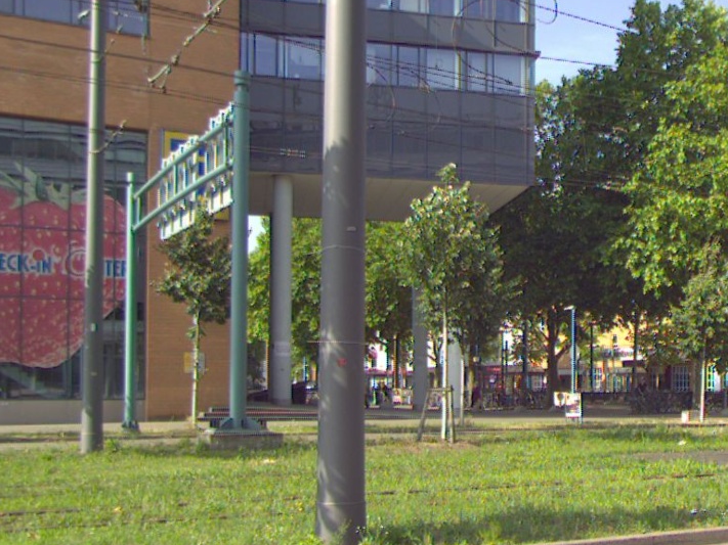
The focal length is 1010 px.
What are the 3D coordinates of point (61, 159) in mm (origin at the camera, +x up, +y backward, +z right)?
(4088, -41514, -11419)

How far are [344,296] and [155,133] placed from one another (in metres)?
32.4

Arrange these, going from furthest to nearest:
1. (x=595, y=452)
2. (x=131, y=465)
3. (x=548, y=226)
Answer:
1. (x=548, y=226)
2. (x=595, y=452)
3. (x=131, y=465)

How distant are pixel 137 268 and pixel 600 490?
1160 inches

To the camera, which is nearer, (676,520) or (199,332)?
(676,520)

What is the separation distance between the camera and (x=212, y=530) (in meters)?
9.34

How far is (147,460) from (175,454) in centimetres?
88

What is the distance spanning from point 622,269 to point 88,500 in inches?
1496

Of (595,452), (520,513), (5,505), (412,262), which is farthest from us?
(412,262)

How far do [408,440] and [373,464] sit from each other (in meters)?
5.14

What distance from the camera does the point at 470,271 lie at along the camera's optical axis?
22895 millimetres

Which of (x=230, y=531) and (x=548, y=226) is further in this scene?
(x=548, y=226)

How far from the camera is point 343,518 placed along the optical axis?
7799 mm

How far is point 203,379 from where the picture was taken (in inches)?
1541

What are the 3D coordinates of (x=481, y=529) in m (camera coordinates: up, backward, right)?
(-1.96, -7.87, 0.94)

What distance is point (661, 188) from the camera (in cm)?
4468

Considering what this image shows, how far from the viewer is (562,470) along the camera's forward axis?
1570cm

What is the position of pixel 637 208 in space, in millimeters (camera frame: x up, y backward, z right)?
(2852, -44874, 12404)

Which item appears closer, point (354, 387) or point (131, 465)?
point (354, 387)

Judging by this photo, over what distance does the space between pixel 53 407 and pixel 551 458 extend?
80.7ft

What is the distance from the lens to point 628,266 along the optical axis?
4585cm

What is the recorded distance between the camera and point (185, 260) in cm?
3171

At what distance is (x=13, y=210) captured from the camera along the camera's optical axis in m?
37.6
